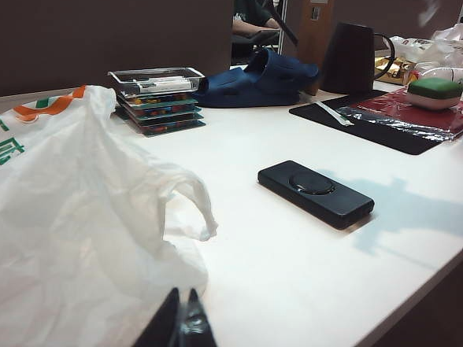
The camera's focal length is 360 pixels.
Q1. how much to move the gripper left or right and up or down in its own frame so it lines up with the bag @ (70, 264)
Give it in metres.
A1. 0.094 left, 0.105 down

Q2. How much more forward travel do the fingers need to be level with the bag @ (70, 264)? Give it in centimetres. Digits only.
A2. 11.6

